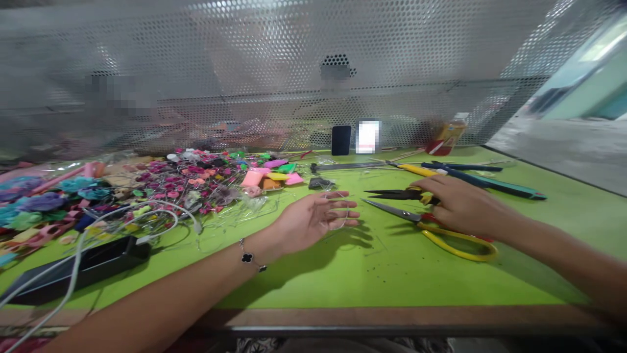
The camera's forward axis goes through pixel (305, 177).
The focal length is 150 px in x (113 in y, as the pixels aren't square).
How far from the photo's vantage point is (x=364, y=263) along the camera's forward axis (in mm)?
252

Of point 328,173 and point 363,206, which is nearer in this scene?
point 363,206

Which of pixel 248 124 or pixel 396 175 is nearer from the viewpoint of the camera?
pixel 396 175

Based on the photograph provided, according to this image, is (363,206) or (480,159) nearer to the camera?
(363,206)

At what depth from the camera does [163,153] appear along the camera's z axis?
68.3 centimetres

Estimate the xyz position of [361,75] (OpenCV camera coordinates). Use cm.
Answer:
(32.9, -79.2, 90.2)

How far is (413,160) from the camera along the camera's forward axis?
21.37 inches

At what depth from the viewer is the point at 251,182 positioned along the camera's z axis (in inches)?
17.50

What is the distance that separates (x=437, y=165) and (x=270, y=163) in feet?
1.755

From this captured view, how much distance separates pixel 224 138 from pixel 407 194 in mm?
807

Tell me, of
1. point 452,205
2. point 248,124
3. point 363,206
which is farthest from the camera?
point 248,124

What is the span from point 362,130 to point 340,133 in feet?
0.306

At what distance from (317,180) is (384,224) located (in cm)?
20.5

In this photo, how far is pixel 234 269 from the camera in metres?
0.190

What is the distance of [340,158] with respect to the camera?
1.961 ft

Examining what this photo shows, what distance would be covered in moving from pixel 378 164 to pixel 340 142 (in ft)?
0.574

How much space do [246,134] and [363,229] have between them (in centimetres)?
85.5

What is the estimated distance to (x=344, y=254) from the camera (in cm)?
26.8

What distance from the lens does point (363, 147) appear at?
605mm

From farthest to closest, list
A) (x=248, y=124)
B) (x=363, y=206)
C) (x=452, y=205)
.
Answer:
(x=248, y=124)
(x=363, y=206)
(x=452, y=205)

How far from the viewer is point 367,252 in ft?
0.884

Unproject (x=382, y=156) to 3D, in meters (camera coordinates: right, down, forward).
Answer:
(0.296, -0.104, 0.591)

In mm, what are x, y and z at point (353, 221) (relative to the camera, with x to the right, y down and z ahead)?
(79, 94, 248)
